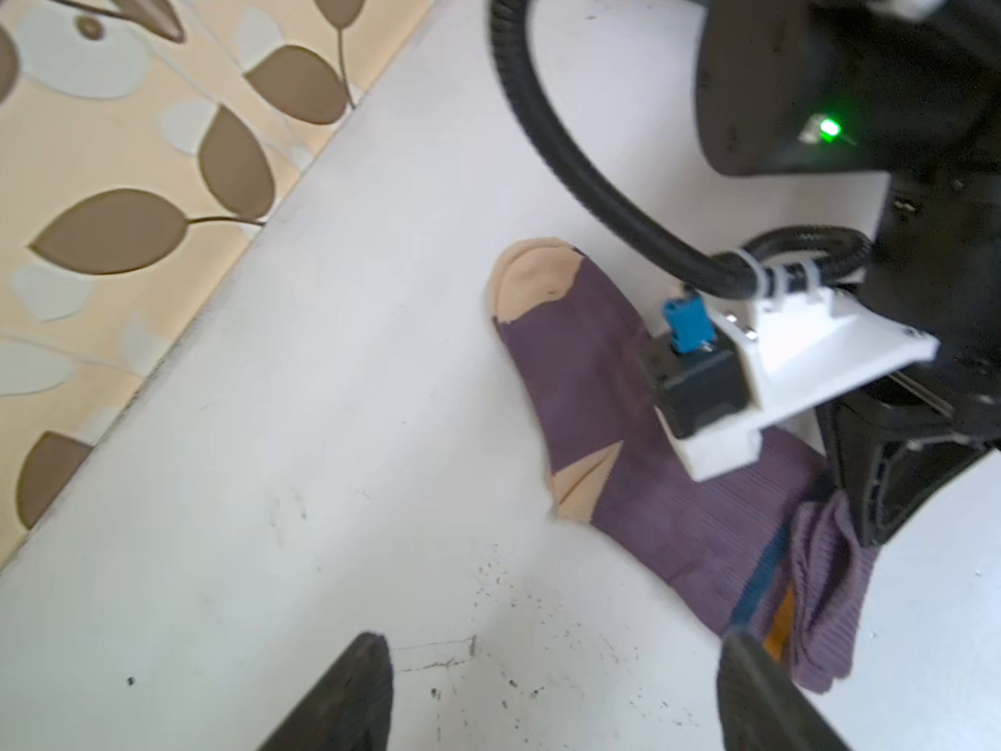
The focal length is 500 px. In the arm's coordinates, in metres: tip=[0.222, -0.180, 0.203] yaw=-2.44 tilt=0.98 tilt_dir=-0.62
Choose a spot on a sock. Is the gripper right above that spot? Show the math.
Sock: pixel (750, 543)
Where the gripper would land: (681, 653)
Offset right in the picture ≈ 0.041 m
Offset up in the picture ≈ 0.047 m
Picture right, in the arm's axes = (cos(yaw), sin(yaw)) = (cos(-2.44), sin(-2.44)) = (-0.764, -0.645)
Picture up, in the arm's axes = (-sin(yaw), cos(yaw)) = (0.645, -0.764)
Move = offset right * picture right + offset up * picture up = 0.041 * (-0.764, -0.645) + 0.047 * (0.645, -0.764) = (-0.001, -0.062) m
Goal = tip + move = (0.222, -0.180) + (-0.001, -0.062) = (0.221, -0.242) m
Length of the move = sqrt((-0.001)^2 + (-0.062)^2) = 0.062 m
Lined up (within 0.02 m)? 0.062 >= 0.02, so no
